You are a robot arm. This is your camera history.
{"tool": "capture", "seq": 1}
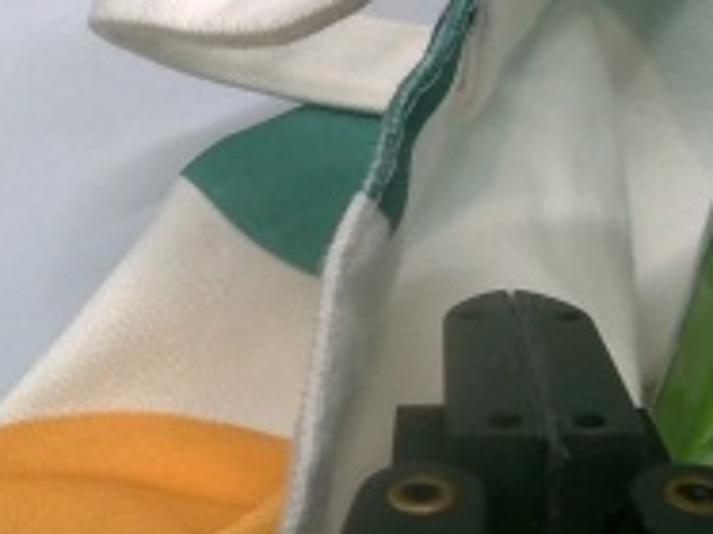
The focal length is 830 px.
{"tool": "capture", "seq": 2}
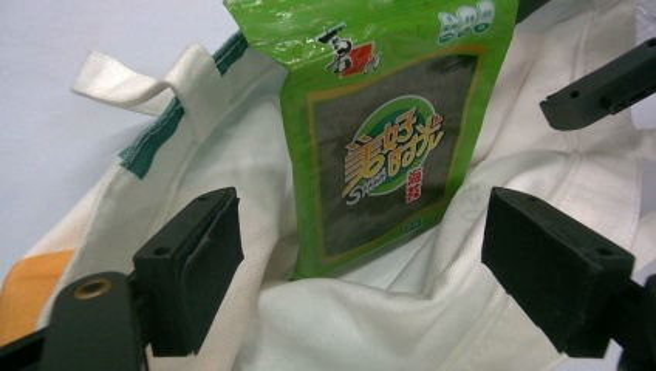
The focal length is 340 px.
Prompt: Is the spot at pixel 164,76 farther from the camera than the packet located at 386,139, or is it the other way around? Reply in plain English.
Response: It would be the packet located at 386,139.

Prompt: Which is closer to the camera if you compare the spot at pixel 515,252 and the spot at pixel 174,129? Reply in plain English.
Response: It's the spot at pixel 515,252.

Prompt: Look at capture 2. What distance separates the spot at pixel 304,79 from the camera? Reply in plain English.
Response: It's about 0.104m away.

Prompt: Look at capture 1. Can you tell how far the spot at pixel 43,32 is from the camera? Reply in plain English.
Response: 0.240m from the camera.

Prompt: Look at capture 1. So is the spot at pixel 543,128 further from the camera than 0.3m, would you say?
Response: No.

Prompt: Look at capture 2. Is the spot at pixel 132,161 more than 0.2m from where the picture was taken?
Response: No.

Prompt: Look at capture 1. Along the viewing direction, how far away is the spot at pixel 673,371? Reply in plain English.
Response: 0.137m.

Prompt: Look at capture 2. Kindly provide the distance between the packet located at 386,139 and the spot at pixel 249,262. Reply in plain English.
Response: Roughly 0.080m in a straight line.

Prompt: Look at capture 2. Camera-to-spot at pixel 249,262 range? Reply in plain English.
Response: I'd say 0.145m.

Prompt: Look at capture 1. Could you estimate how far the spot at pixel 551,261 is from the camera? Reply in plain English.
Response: The spot at pixel 551,261 sits about 0.147m away.

